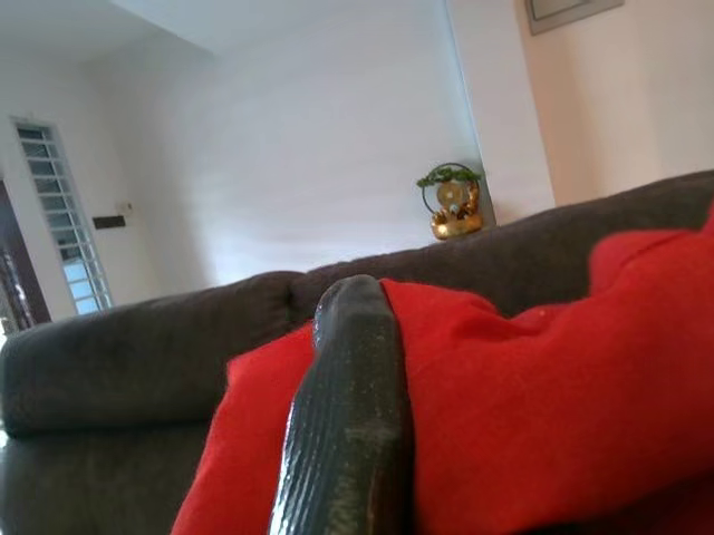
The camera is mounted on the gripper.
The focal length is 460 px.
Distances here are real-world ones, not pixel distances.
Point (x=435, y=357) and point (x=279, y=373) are 0.04 metres apart.
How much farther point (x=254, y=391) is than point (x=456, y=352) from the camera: 0.02 metres.
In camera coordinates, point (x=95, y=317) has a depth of 0.83 metres.
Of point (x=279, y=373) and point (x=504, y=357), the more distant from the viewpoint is point (x=279, y=373).
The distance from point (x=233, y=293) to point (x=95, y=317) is 0.29 metres.
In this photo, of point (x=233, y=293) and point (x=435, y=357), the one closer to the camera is point (x=435, y=357).
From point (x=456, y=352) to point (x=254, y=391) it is 0.04 metres.
